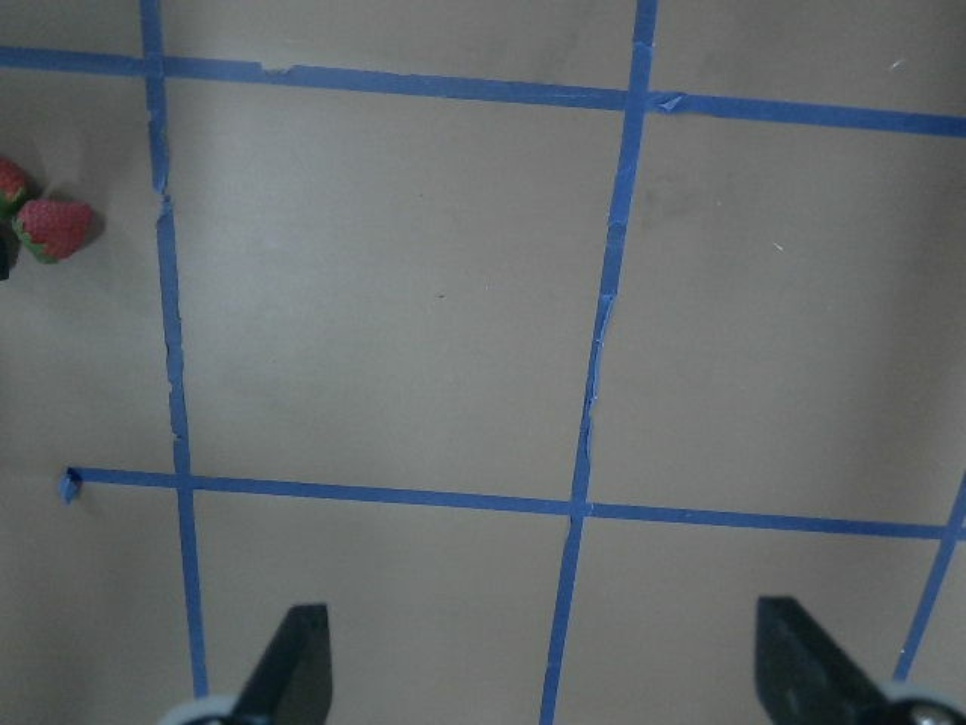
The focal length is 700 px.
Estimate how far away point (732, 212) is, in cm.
37.4
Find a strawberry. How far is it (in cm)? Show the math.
Position in the image: (52, 227)
Edges: (52, 201), (52, 262)
Apparent size = 262 − 201 = 61 px
Actual size ≈ 3.1 cm
Depth = focal length × actual size / apparent size = 700 × 3.1 / 61 = 35.6 cm
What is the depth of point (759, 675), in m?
0.15
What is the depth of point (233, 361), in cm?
40.5
